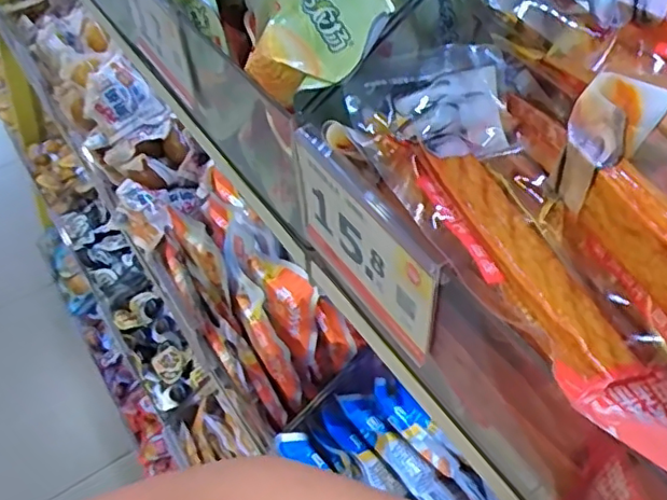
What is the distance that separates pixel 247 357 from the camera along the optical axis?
473mm

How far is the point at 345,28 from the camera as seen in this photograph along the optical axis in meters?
0.266

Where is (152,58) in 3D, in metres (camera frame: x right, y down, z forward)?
(-0.112, -0.119, 0.403)

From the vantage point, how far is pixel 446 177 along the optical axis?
0.221m

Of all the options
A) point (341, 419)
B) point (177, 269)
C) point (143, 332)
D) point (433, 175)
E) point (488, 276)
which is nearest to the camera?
point (488, 276)

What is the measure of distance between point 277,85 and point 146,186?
356 millimetres

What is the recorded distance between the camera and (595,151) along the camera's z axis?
0.197m

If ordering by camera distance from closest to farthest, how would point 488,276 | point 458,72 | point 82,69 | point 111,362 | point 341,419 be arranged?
point 488,276, point 458,72, point 341,419, point 82,69, point 111,362

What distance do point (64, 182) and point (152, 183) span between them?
1.759 feet

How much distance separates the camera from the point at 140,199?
58.0 centimetres

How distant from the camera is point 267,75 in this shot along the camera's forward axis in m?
0.280

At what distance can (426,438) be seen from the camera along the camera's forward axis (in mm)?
406

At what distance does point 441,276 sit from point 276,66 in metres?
0.120

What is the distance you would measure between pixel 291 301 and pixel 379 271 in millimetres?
186

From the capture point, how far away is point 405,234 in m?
0.232

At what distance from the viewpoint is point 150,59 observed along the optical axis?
0.410 m

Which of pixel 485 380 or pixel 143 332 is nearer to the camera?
pixel 485 380

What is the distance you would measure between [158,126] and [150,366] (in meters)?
0.304

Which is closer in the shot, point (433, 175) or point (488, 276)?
point (488, 276)

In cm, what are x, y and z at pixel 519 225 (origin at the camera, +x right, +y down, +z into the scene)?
(6.2, -0.8, 20.9)

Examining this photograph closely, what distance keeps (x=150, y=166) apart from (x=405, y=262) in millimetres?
422

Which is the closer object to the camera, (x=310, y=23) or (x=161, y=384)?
(x=310, y=23)

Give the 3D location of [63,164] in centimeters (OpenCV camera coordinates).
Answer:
(-44.9, -14.2, 108.3)
